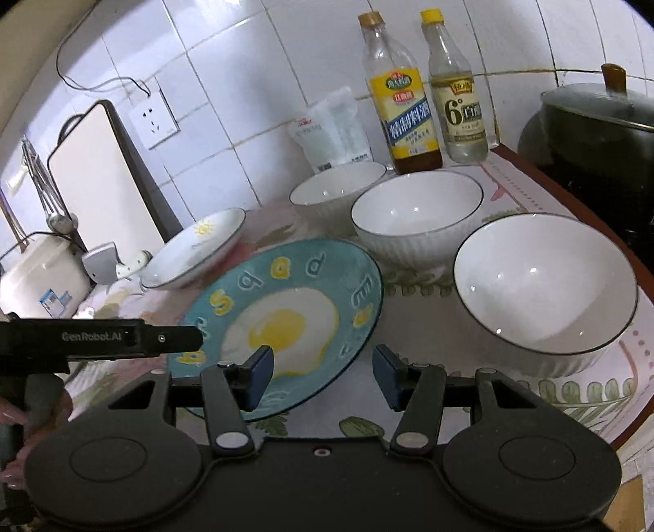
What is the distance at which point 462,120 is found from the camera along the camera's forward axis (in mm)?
367

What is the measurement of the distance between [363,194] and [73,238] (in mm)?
736

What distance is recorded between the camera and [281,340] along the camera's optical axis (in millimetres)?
258

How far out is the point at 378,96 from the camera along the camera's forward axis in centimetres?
36.9

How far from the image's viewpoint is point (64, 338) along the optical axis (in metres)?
0.119

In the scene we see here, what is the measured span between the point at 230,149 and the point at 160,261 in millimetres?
232

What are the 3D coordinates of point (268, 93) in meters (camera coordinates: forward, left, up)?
(0.427, 0.087, 0.313)

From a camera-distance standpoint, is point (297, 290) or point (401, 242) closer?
point (401, 242)

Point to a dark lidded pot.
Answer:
[601,123]

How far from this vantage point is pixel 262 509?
0.040 m

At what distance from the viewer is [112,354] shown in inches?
5.67

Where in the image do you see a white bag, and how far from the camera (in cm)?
[331, 131], 43.1 cm

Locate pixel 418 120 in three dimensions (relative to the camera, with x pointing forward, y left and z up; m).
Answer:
(0.380, -0.140, 0.237)

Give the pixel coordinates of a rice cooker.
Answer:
(37,274)

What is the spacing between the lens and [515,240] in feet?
0.595

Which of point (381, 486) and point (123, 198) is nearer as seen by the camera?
point (381, 486)

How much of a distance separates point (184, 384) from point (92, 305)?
2.142 ft

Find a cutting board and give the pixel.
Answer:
[106, 180]

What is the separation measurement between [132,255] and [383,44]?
63.7 cm

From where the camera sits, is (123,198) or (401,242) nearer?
(401,242)

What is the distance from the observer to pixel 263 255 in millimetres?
329
